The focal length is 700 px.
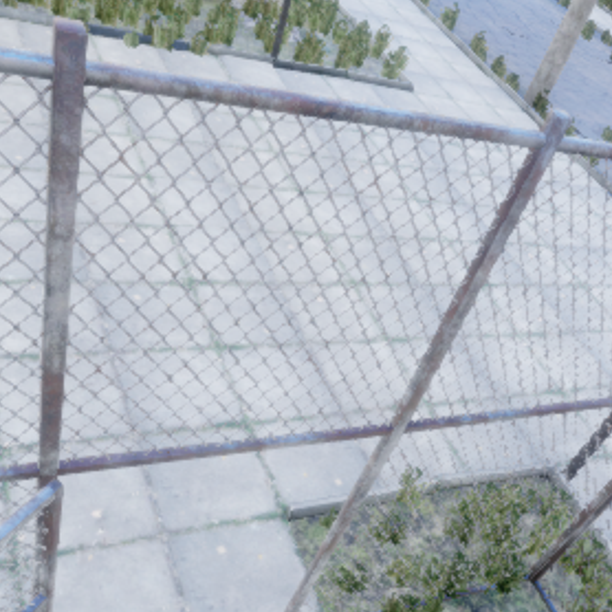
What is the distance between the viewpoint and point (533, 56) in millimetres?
19702

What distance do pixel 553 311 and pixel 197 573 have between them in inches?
254

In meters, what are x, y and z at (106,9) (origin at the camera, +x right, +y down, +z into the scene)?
(-3.04, -4.55, 12.29)

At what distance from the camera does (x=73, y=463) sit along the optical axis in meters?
2.72

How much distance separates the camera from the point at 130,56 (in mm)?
11747

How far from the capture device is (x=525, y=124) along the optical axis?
49.8 ft

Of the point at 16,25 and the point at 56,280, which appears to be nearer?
the point at 56,280

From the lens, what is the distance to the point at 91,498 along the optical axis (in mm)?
5415

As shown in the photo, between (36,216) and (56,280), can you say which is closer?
(56,280)

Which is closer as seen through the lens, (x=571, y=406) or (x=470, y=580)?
(x=571, y=406)

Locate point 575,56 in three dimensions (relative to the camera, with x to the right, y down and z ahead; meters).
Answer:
(8.11, -7.26, 21.32)

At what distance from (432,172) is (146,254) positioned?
18.6 feet

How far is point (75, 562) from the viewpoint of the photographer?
4.98 m

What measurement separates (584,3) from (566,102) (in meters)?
2.83

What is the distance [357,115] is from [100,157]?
765 centimetres

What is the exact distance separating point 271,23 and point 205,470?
10.6 m

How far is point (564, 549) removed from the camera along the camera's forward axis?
5.47 meters

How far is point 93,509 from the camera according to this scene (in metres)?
5.35

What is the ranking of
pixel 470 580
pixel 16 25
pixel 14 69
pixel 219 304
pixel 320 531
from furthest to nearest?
pixel 16 25
pixel 219 304
pixel 320 531
pixel 470 580
pixel 14 69

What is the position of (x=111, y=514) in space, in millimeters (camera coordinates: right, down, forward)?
(-1450, 1605, 5351)

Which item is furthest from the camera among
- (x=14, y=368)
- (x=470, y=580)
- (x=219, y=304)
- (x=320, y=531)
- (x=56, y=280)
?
(x=219, y=304)

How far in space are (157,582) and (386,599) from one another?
177cm

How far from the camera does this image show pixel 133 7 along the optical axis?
12.5 meters
